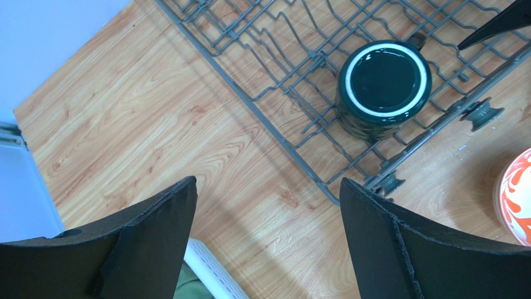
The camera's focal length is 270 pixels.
Question: A stop to keep the dark mug from being dragged toward the gripper should go on which side of the dark mug, right or left, in the camera's view?
Answer: Left

Question: Would the dark mug mostly fit inside a crop of the image's right half?
Answer: Yes

Question: If this photo were mirrored left to right, would the part of the bowl at (513, 184) end up on the left half?
Answer: Yes

